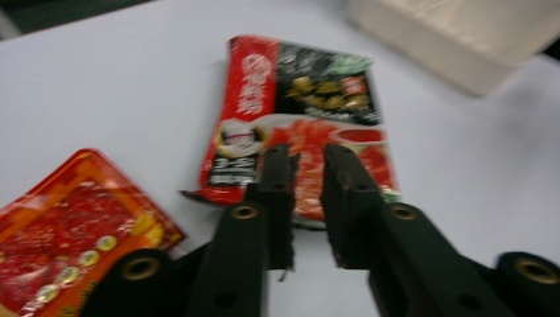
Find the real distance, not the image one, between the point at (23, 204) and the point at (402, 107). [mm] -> About 327 mm, straight-line.
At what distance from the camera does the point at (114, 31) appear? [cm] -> I'd estimate 31.0 cm.
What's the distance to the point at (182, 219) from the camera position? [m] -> About 0.196 m.
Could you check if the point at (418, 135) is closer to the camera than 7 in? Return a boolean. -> False
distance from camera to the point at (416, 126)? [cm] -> Close to 29.5 cm.
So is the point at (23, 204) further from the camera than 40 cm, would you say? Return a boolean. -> False
